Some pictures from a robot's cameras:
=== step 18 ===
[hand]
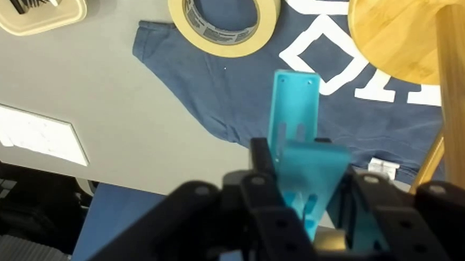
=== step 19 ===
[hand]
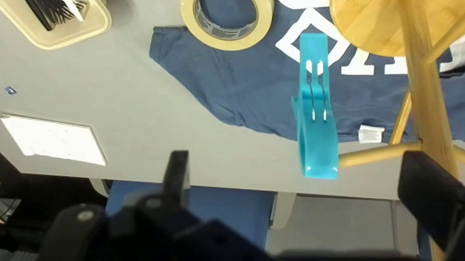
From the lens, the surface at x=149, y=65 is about 61.4 cm away.
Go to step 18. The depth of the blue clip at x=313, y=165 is 14.5 cm.
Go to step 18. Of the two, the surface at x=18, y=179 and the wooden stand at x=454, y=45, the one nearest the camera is the wooden stand at x=454, y=45.
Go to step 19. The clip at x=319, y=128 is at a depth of 27.7 cm.
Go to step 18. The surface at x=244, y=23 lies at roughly 41.7 cm from the camera.
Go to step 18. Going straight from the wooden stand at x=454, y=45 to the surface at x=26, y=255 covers 236.5 cm.
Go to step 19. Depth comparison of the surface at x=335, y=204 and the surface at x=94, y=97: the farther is the surface at x=335, y=204.
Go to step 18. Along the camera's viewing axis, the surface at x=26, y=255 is 212.5 cm out.
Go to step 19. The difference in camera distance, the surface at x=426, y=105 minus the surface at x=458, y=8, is -10.9 cm.
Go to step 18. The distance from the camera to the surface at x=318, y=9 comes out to 38.0 cm.
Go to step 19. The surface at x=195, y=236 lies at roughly 9.4 cm from the camera.
